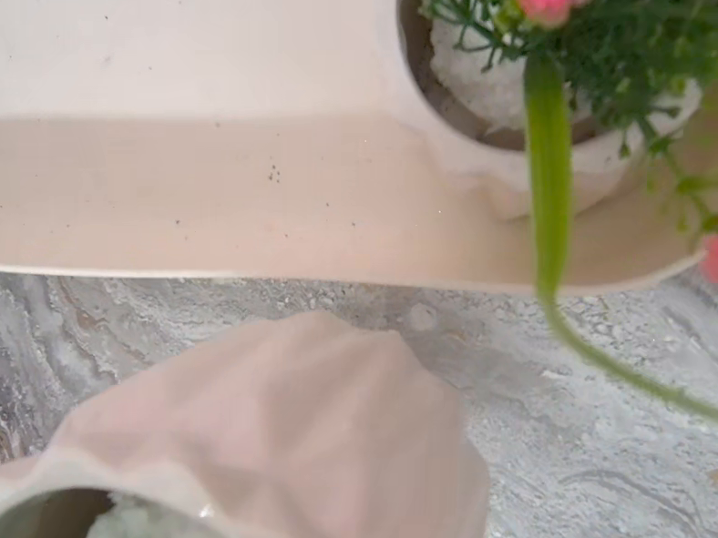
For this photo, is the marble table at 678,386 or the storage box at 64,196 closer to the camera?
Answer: the marble table
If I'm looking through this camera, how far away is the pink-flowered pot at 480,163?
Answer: around 5.9 in
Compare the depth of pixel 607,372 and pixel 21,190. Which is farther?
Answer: pixel 21,190
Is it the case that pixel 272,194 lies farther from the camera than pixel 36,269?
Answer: yes
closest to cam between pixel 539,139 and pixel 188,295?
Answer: pixel 539,139
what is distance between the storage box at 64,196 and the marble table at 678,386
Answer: around 10.1 in
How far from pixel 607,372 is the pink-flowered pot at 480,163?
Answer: around 4.4 in
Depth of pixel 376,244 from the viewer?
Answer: around 9.3 in
